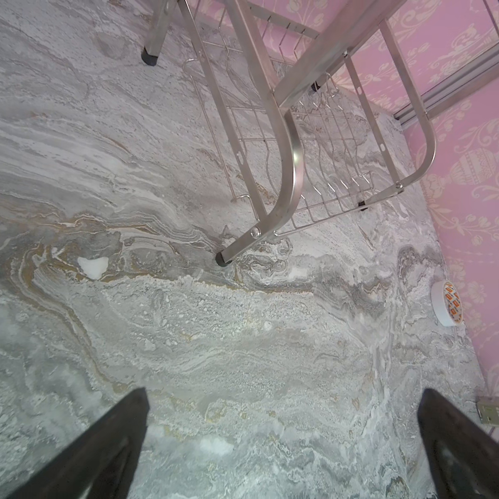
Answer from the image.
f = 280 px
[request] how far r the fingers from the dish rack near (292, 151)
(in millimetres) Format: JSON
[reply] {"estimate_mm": 151}
